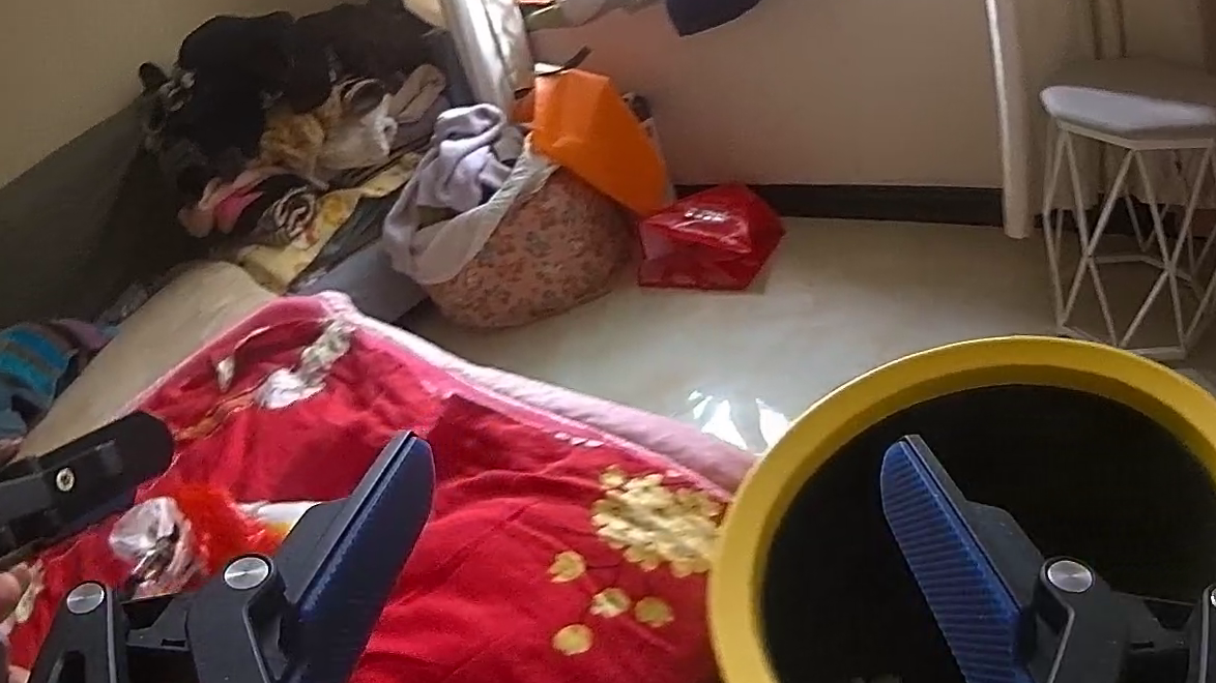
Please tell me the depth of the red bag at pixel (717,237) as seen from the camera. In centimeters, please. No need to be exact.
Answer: 147
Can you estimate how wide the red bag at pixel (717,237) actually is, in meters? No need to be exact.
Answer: 0.35
